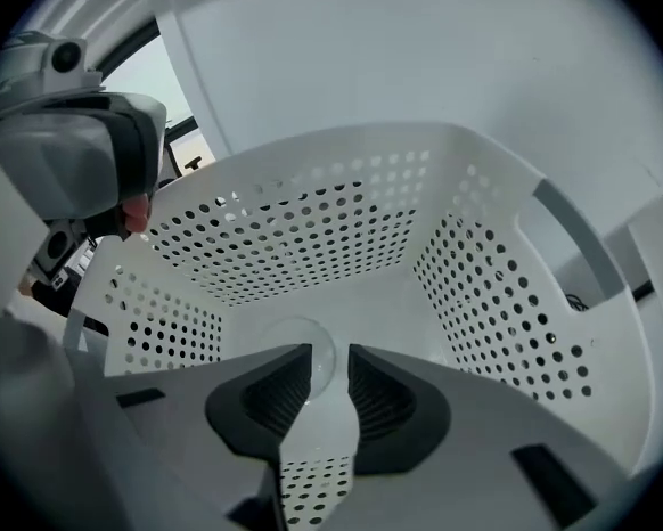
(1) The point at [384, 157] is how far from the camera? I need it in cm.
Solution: 12.0 cm
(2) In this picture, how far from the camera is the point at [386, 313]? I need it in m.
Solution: 0.242 m
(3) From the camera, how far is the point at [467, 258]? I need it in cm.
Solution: 14.1 cm
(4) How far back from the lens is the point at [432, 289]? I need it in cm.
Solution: 21.5 cm
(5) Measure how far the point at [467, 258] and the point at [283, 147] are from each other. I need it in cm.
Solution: 18.4 cm
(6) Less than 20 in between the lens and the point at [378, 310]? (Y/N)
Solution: Y
